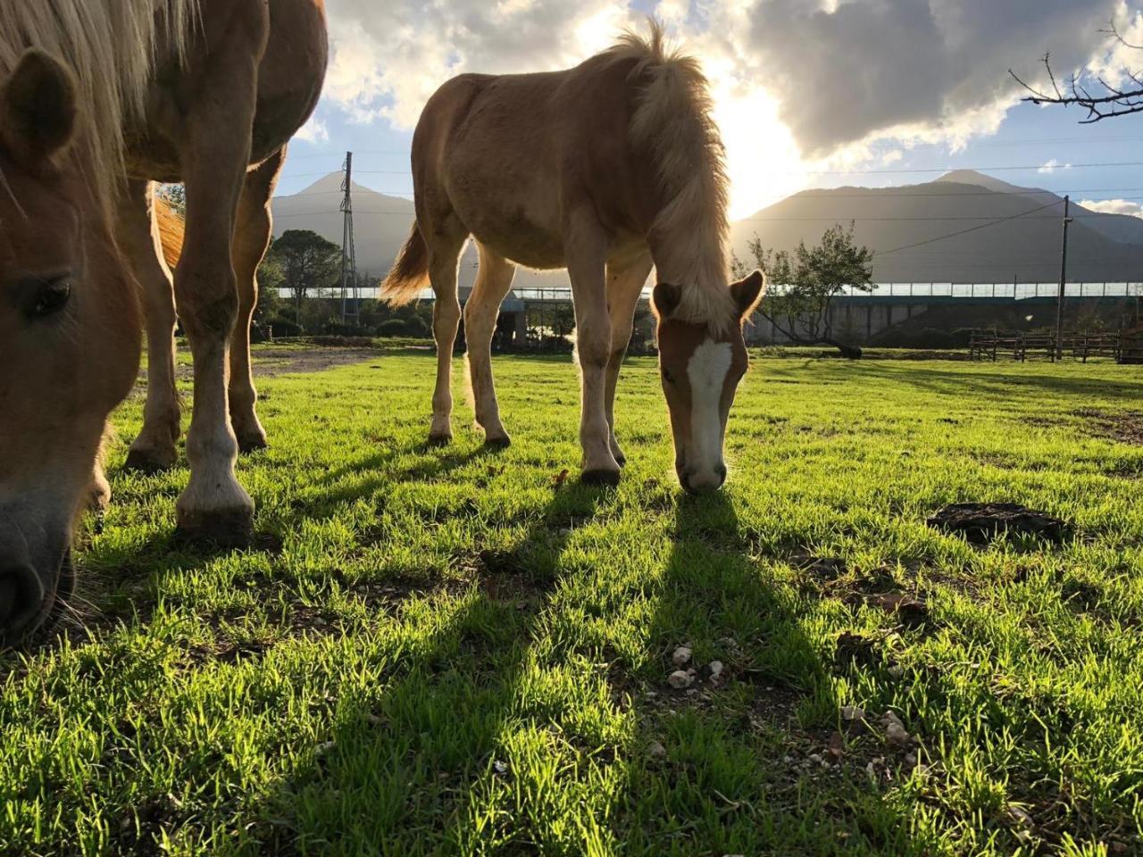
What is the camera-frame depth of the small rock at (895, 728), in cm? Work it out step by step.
Opposite edges: (884, 713), (904, 746)
True size across the line of sight ≈ 9.2 cm
Size in pixels = sqrt((904 - 884)^2 + (746 - 713)^2) = 39 px
Focal length ≈ 640 px
Depth = focal length * true size / size in pixels = 640 * 9.2 / 39 = 151.0 cm
